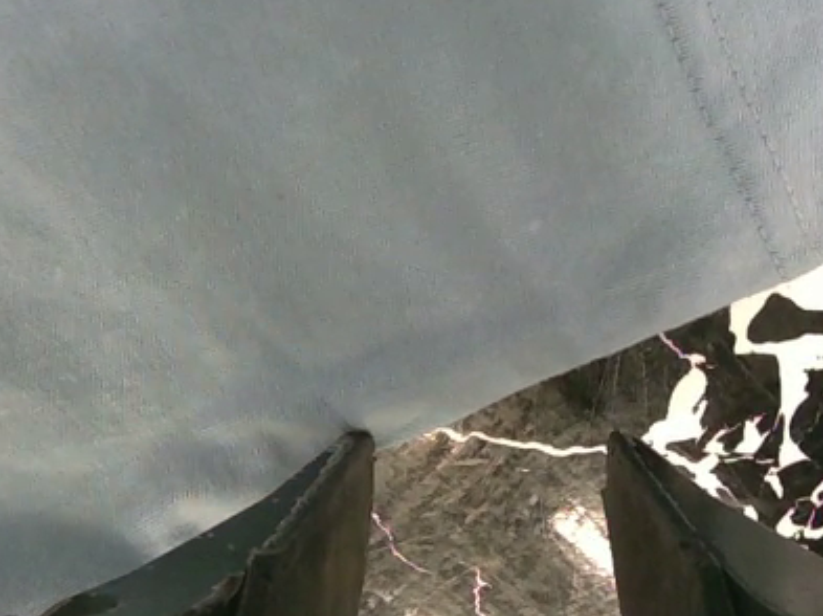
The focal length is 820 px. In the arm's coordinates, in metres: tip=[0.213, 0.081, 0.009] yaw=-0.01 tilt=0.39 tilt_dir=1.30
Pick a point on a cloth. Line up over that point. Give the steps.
Cloth: pixel (237, 149)
Going straight down, the gripper lands at: (481, 436)
Error right in the image ≈ -0.035 m
Error up in the image ≈ 0.058 m
Image right, in the arm's axes = (cos(yaw), sin(yaw)) = (cos(-0.01), sin(-0.01)) = (1.000, -0.010)
Image up, in the arm's axes = (-sin(yaw), cos(yaw)) = (0.010, 1.000)
Move = error right × image right + error up × image up = -0.035 × (1.000, -0.010) + 0.058 × (0.010, 1.000) = (-0.034, 0.058) m
New position = tip + move = (0.213, 0.081) + (-0.034, 0.058) = (0.179, 0.139) m
Length of the move = √((-0.034)² + 0.058²) = 0.067 m
Lined up before the move (within 0.02 m)? 0.067 ≥ 0.02, so no
